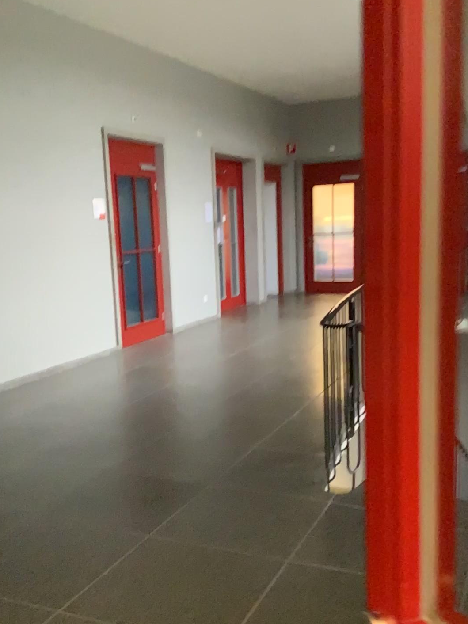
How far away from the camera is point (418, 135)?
55 centimetres

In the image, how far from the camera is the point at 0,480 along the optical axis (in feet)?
13.1

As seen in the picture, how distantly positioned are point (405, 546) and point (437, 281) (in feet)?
0.74

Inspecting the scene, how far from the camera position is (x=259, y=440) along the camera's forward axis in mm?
4647

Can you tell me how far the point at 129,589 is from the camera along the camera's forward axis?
278 cm

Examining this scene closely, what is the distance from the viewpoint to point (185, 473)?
4063 mm

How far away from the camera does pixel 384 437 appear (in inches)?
23.7

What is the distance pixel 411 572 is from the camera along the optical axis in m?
0.60

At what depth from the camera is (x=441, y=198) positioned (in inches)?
22.6

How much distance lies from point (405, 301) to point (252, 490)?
3338 mm

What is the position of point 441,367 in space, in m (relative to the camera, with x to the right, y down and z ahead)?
(0.18, 0.05, 0.61)

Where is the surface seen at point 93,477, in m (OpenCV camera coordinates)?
(-0.82, 0.96, 4.04)

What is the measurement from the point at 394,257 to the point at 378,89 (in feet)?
0.44

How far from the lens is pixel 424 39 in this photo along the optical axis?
552 mm

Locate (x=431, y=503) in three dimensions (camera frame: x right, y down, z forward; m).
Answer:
(0.18, 0.17, 0.64)

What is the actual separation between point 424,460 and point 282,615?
2164 millimetres
